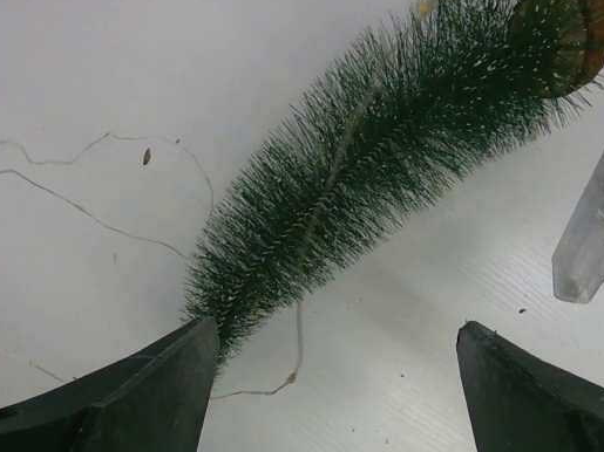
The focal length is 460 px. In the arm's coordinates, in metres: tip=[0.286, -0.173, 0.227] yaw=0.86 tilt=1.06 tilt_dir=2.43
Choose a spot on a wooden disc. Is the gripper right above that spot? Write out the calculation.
Wooden disc: pixel (588, 39)
Spot straight below the gripper: (336, 349)
Error right in the picture ≈ 0.174 m
Error up in the picture ≈ 0.210 m
Picture right, in the arm's axes = (cos(yaw), sin(yaw)) = (cos(0.86), sin(0.86)) = (0.652, 0.758)
Picture up, in the arm's axes = (-sin(yaw), cos(yaw)) = (-0.758, 0.652)
Move = error right · picture right + error up · picture up = 0.174 · (0.652, 0.758) + 0.210 · (-0.758, 0.652) = (-0.046, 0.269) m
Goal = tip + move = (0.286, -0.173) + (-0.046, 0.269) = (0.240, 0.096) m
Distance to move = √((-0.046)² + 0.269²) = 0.273 m
Lined up (within 0.02 m)? 0.273 ≥ 0.02, so no
